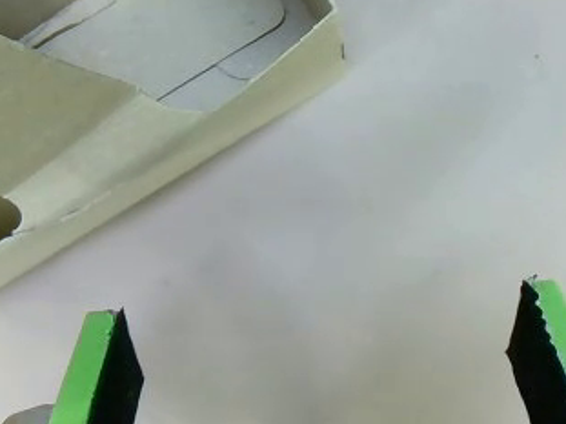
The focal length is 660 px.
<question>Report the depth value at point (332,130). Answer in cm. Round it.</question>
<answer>24 centimetres</answer>
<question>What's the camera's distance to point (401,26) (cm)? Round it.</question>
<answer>23 centimetres</answer>
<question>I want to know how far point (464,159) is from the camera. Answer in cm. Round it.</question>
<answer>23 centimetres</answer>
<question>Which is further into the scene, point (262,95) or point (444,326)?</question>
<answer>point (444,326)</answer>
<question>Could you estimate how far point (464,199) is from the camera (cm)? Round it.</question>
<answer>23 centimetres</answer>
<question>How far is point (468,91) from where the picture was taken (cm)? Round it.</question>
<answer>23 centimetres</answer>
